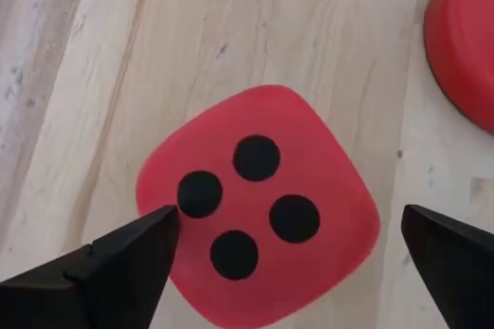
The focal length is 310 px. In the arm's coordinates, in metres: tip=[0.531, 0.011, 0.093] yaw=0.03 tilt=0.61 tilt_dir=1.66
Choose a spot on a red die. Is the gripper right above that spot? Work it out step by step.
Red die: at (253, 170)
Where the gripper would land: (293, 218)
Offset right in the image: about -0.015 m
Offset up in the image: about 0.016 m
Image right, in the arm's axes = (cos(yaw), sin(yaw)) = (cos(0.03), sin(0.03)) = (1.000, 0.030)
Image up, in the arm's axes = (-sin(yaw), cos(yaw)) = (-0.030, 1.000)
Move = offset right * image right + offset up * image up = -0.015 * (1.000, 0.030) + 0.016 * (-0.030, 1.000) = (-0.015, 0.016) m
Goal = tip + move = (0.531, 0.011) + (-0.015, 0.016) = (0.516, 0.027) m
Distance to move = sqrt((-0.015)^2 + 0.016^2) = 0.022 m
Lined up (within 0.02 m)? 0.022 >= 0.02, so no
